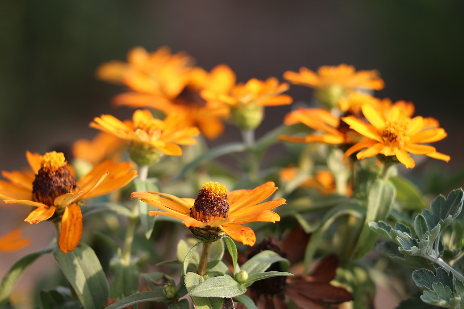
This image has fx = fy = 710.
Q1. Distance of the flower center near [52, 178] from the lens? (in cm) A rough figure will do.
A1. 21 centimeters, roughly.

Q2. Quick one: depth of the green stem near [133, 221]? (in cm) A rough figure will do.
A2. Its depth is about 23 centimeters.

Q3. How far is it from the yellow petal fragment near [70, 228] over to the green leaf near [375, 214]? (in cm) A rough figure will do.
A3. Just about 9 centimeters.

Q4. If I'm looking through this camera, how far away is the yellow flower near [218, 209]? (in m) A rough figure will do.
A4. Its depth is about 0.20 meters.

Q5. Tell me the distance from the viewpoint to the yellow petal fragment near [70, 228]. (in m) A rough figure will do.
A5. Approximately 0.20 meters.

